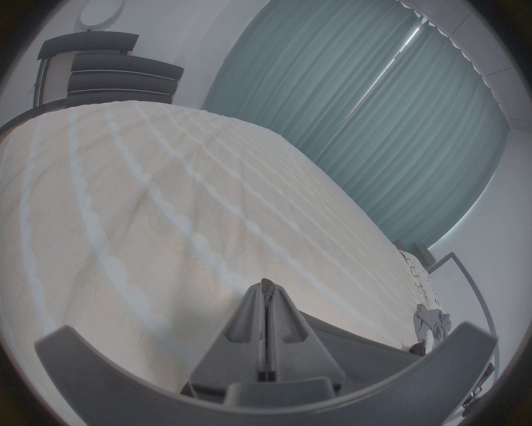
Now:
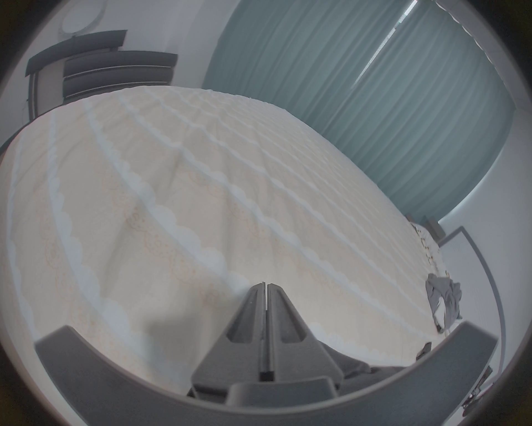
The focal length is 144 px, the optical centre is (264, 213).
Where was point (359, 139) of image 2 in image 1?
[351, 167]
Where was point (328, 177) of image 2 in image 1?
[316, 213]
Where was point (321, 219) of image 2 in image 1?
[301, 269]
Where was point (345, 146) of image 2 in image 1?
[337, 173]
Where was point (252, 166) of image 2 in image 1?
[228, 206]
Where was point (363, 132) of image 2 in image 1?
[356, 160]
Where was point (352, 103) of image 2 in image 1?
[347, 131]
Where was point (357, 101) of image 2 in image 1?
[351, 130]
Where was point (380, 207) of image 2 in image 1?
[370, 240]
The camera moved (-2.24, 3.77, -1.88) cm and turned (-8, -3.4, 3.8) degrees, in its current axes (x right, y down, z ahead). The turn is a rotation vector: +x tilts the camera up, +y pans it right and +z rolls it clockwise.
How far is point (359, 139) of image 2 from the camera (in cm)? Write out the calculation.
Match in image 1: (351, 167)
Lens distortion: too large to triangulate
Depth by eye ≈ 112.7 cm
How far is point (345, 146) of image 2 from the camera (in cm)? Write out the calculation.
Match in image 1: (337, 173)
Lens distortion: too large to triangulate
Depth by eye ≈ 122.0 cm
